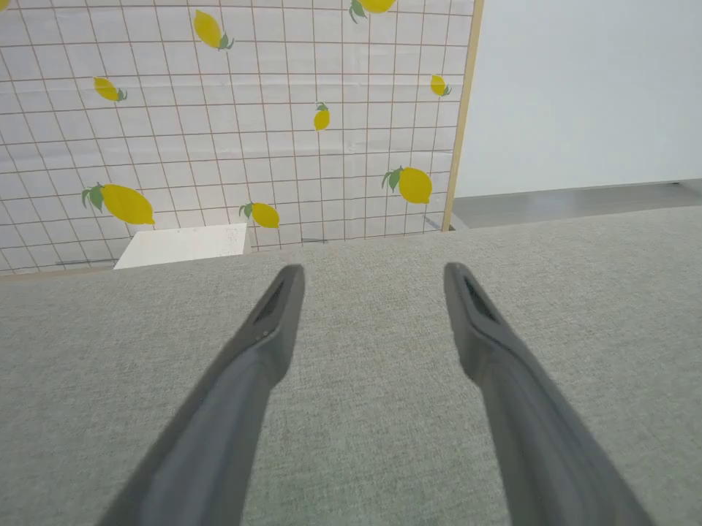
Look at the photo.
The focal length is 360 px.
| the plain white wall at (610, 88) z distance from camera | 95.4cm |
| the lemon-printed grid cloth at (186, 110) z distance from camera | 61.4cm |
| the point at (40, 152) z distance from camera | 60.3cm |
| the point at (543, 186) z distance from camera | 109.2cm |
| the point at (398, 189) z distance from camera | 77.9cm |
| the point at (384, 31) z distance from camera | 60.4cm |
